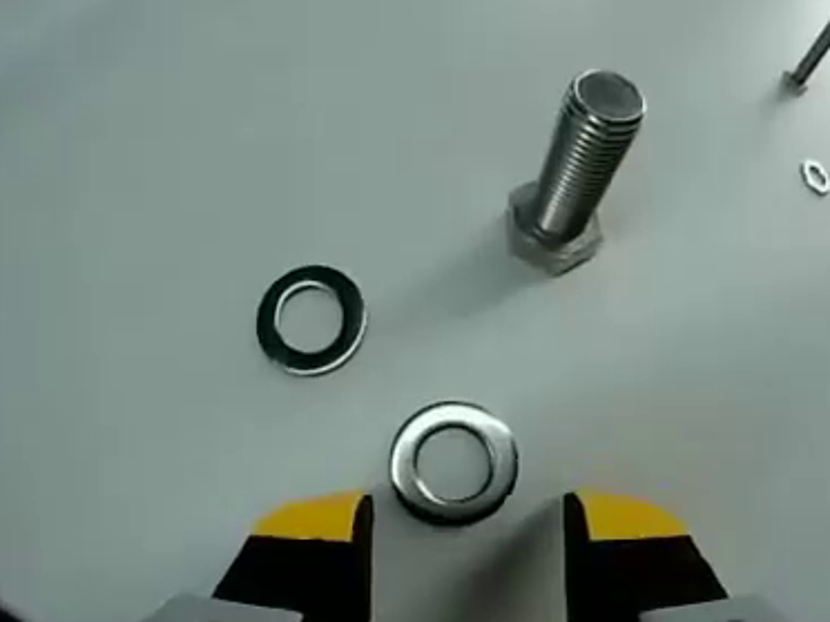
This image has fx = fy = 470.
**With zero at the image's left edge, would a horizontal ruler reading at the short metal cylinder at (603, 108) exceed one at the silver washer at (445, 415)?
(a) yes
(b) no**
a

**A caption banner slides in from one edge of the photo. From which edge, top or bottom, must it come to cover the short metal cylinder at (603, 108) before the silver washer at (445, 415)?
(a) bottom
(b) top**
b

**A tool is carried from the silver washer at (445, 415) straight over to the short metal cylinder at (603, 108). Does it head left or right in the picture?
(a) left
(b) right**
b

